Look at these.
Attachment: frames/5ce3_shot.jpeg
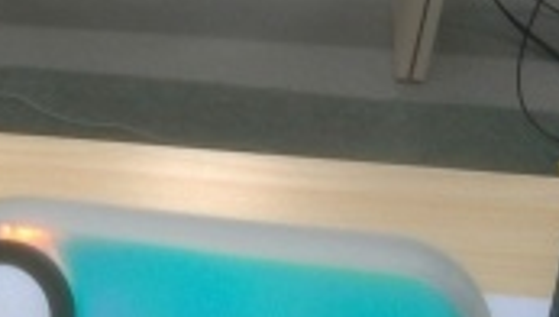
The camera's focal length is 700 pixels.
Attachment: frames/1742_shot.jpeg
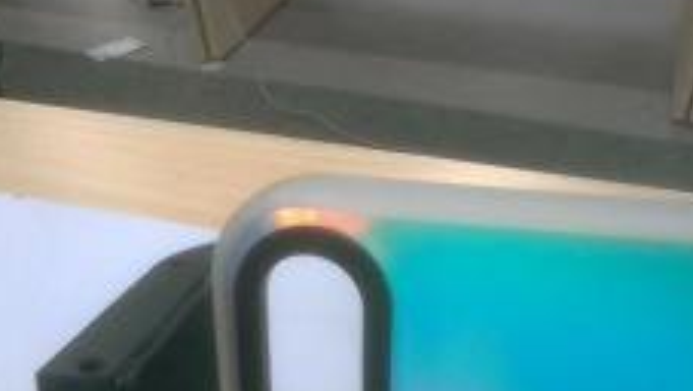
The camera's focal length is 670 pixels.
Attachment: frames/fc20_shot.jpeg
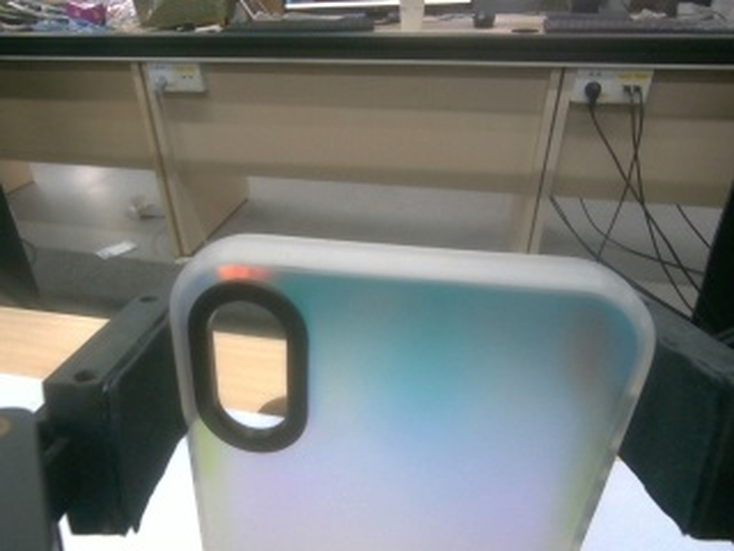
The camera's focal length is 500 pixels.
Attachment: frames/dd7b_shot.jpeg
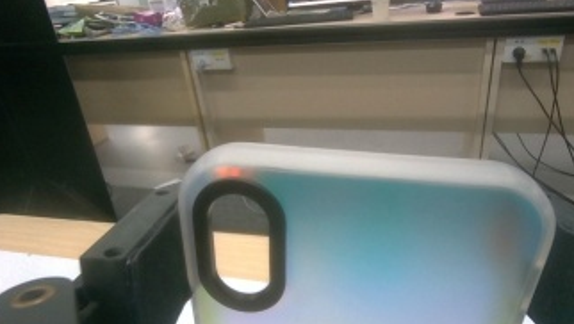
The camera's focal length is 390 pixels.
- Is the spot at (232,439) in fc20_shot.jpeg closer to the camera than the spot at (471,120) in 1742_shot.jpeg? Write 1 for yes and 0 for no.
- 1
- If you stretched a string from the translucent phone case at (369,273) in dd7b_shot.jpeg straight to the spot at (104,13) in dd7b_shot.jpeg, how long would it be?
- Approximately 213 centimeters.
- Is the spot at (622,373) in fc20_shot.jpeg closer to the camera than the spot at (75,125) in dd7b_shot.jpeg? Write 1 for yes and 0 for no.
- 1
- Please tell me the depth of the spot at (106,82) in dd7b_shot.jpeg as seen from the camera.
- Approximately 183 centimeters.
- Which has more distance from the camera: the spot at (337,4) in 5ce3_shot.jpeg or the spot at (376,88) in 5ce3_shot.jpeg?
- The spot at (337,4) in 5ce3_shot.jpeg.
